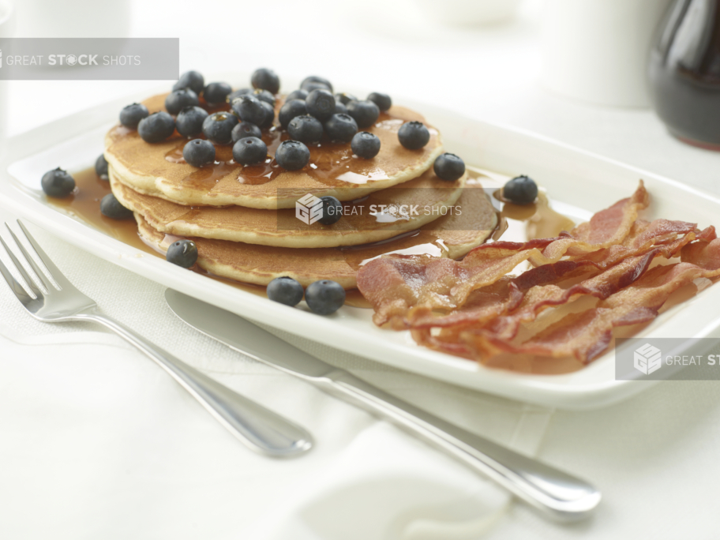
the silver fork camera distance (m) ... 0.425
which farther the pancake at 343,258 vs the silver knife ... pancake
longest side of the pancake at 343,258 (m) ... 0.140
